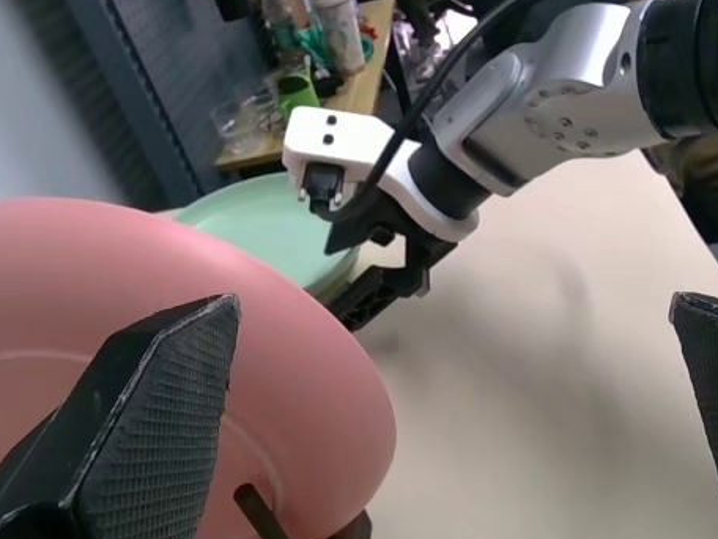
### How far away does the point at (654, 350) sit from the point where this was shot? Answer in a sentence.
The camera is separated from the point at (654, 350) by 0.332 m.

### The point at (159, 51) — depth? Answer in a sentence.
The point at (159, 51) has a depth from the camera of 0.994 m.

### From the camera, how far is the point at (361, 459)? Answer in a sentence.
Measured from the camera, the point at (361, 459) is 0.226 m away.

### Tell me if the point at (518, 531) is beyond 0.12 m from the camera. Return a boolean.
True

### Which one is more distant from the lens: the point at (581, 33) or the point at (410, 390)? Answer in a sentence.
Of the point at (581, 33) and the point at (410, 390), the one sitting further away is the point at (410, 390).

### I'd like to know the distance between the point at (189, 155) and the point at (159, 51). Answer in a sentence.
The distance of the point at (189, 155) from the point at (159, 51) is about 0.170 m.

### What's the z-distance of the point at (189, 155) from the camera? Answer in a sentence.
In this image, the depth of the point at (189, 155) is roughly 1.063 m.

